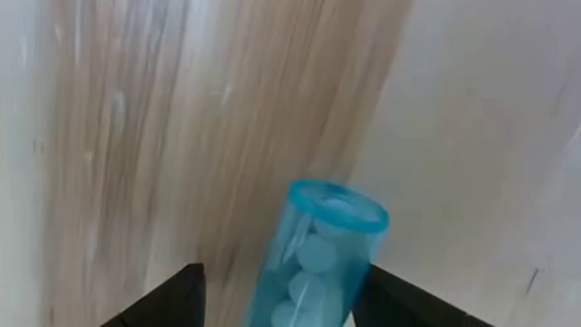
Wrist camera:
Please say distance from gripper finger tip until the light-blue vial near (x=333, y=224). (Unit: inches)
About 1.2 inches straight-line.

